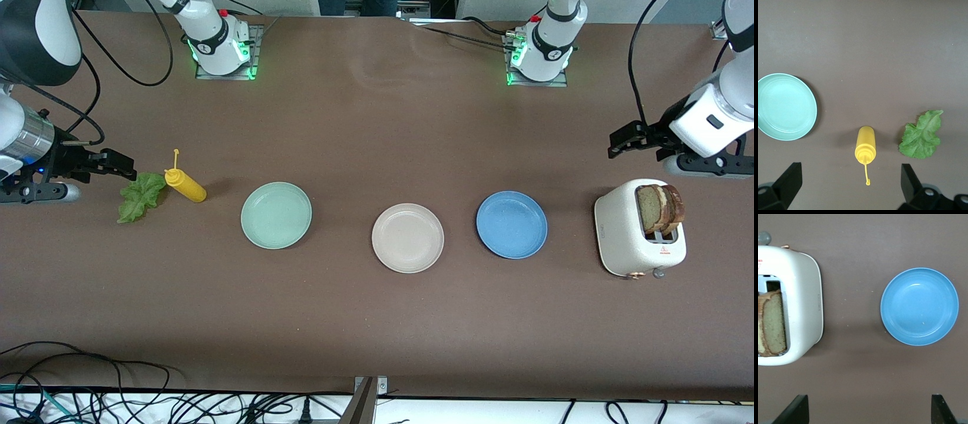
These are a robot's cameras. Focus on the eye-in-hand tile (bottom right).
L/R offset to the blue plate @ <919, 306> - 10.2 cm to the right.
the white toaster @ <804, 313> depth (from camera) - 39.8 cm.
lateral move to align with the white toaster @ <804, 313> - 14.2 cm to the left.
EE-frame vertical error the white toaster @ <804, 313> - 5.6 cm up.
